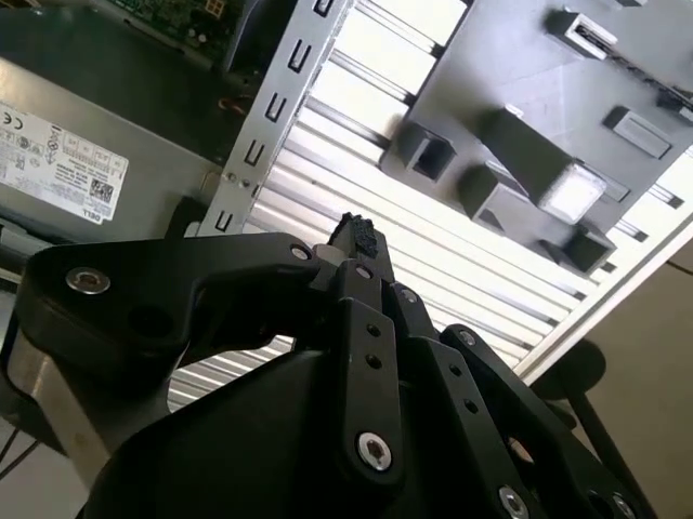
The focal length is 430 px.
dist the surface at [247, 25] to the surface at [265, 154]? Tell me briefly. Roughly 5.2 cm.
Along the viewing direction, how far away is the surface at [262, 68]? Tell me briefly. 18.6 cm from the camera.
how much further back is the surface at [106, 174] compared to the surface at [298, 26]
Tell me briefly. Just about 4.7 cm.
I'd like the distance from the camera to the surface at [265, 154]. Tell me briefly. Depth: 18.5 cm.
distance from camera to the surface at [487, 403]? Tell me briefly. Looks like 10.2 cm.
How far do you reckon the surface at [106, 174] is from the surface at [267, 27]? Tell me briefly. Around 10.5 cm, point to point.
